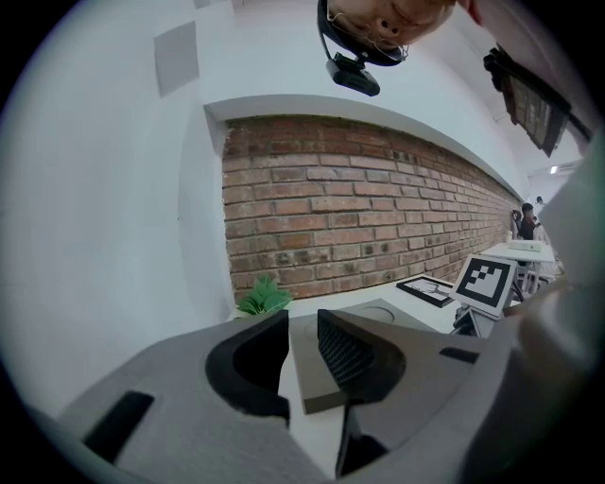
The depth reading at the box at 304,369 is 15.3 cm.
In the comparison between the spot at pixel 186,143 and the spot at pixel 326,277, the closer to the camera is the spot at pixel 186,143.
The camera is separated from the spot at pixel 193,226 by 29.5 cm.
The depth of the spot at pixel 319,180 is 48.8 cm.
